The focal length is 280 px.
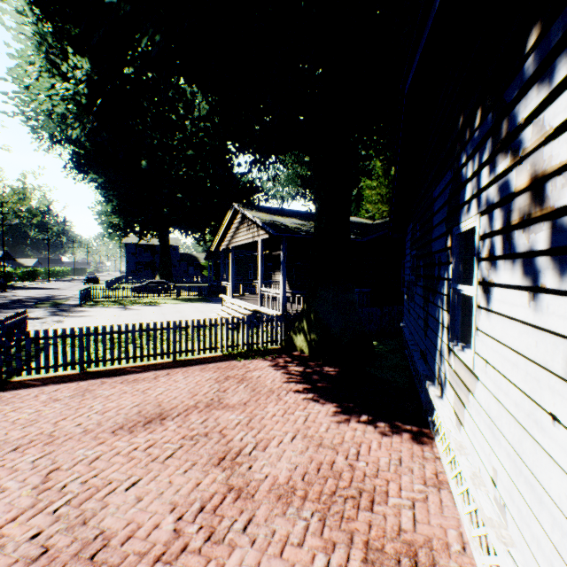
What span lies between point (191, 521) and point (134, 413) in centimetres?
318

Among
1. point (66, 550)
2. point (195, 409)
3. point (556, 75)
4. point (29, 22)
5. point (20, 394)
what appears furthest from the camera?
point (29, 22)

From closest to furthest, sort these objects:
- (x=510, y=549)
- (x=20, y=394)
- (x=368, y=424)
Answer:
1. (x=510, y=549)
2. (x=368, y=424)
3. (x=20, y=394)

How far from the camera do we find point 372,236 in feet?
44.0

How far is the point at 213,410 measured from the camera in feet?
19.6

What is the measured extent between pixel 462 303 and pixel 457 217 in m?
1.14

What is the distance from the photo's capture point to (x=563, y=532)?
1494 millimetres

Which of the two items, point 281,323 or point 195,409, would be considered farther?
point 281,323

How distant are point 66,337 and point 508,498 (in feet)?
31.7

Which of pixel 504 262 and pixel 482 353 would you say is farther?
pixel 482 353

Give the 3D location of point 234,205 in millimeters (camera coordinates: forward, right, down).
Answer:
(16156, -2802, -4418)

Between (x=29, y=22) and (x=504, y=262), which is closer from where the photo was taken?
(x=504, y=262)

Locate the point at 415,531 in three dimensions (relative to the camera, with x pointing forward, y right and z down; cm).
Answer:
(324, 151, 283)

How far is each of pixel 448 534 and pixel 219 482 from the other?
2.86 meters

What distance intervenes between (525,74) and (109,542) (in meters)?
5.70

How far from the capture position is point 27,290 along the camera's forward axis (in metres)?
36.9

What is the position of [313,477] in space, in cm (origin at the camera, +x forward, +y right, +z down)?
(406, 42, 278)

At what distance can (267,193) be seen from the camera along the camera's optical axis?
4262 cm

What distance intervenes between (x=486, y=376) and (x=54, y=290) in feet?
156

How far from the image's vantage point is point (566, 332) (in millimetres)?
1508

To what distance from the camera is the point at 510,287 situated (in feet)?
7.06

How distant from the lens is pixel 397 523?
334 cm

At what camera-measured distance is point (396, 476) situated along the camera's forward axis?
4.11 m
